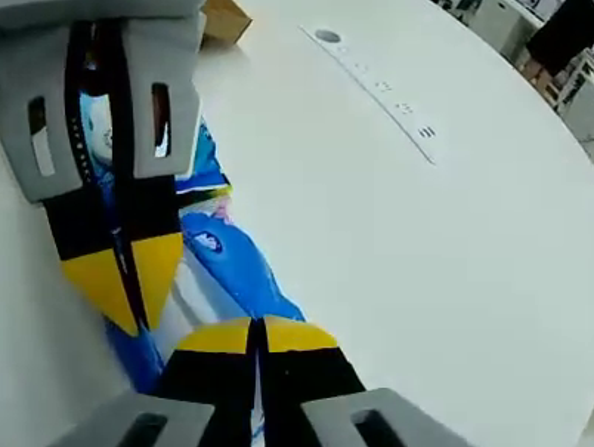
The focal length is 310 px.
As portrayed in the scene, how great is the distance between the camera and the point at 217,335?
9.4cm

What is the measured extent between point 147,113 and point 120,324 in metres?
0.083

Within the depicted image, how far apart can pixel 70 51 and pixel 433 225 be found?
0.976ft

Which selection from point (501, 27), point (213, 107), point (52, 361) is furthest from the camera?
point (501, 27)

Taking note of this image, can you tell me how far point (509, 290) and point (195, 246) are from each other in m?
0.301

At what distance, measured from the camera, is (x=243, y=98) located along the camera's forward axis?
299 mm

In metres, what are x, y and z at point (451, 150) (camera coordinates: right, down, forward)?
(0.192, -0.082, 0.342)

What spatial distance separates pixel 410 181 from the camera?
297 mm

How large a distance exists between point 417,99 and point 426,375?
13.08 inches

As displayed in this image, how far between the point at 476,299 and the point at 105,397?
0.304 meters

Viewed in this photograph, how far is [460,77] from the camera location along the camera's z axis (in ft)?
1.495

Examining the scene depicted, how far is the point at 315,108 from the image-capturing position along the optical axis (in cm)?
31.6

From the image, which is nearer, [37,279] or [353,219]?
[37,279]

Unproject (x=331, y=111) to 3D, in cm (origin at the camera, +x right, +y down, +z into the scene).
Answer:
(4.0, -11.9, 32.0)

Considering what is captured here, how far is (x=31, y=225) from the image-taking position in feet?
0.600

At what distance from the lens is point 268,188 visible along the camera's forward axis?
0.834 ft

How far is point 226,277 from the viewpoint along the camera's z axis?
0.483 ft

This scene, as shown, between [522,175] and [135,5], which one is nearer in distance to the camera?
[135,5]

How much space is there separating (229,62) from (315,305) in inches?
11.15

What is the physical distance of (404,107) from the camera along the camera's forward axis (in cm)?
35.8

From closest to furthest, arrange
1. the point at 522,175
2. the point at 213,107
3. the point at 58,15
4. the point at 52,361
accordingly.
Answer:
the point at 58,15
the point at 52,361
the point at 213,107
the point at 522,175

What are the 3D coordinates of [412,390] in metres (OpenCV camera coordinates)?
(0.091, 0.128, 0.201)

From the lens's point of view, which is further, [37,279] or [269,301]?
[37,279]
